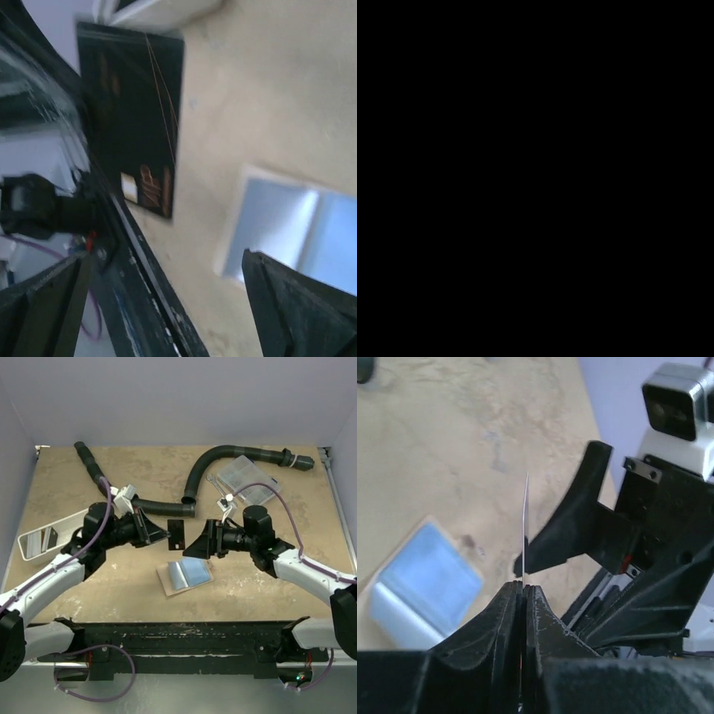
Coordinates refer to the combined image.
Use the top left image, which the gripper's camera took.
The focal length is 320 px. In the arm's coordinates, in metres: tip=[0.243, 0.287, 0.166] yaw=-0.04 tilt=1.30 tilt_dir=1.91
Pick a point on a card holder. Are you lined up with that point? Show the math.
Card holder: pixel (356, 238)
Spot straight below the gripper: (328, 253)
Error right in the picture ≈ 0.021 m
Error up in the picture ≈ 0.009 m
Picture right, in the arm's axes = (cos(yaw), sin(yaw)) = (cos(-0.04), sin(-0.04)) = (0.999, -0.040)
Picture up, in the arm's axes = (-sin(yaw), cos(yaw)) = (0.040, 0.999)
Move = error right * picture right + error up * picture up = 0.021 * (0.999, -0.040) + 0.009 * (0.040, 0.999) = (0.021, 0.008) m
Goal = tip + move = (0.243, 0.287) + (0.021, 0.008) = (0.264, 0.295) m
Length of the move = sqrt(0.021^2 + 0.008^2) = 0.022 m
Lined up (within 0.02 m)? 0.022 >= 0.02, so no
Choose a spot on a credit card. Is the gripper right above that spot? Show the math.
Credit card: pixel (137, 111)
Spot straight below the gripper: (328, 253)
Error right in the picture ≈ 0.002 m
Error up in the picture ≈ 0.059 m
Picture right, in the arm's axes = (cos(yaw), sin(yaw)) = (cos(-0.04), sin(-0.04)) = (0.999, -0.040)
Picture up, in the arm's axes = (-sin(yaw), cos(yaw)) = (0.040, 0.999)
Move = error right * picture right + error up * picture up = 0.002 * (0.999, -0.040) + 0.059 * (0.040, 0.999) = (0.004, 0.059) m
Goal = tip + move = (0.243, 0.287) + (0.004, 0.059) = (0.247, 0.346) m
Length of the move = sqrt(0.004^2 + 0.059^2) = 0.059 m
Lined up (within 0.02 m)? 0.059 >= 0.02, so no
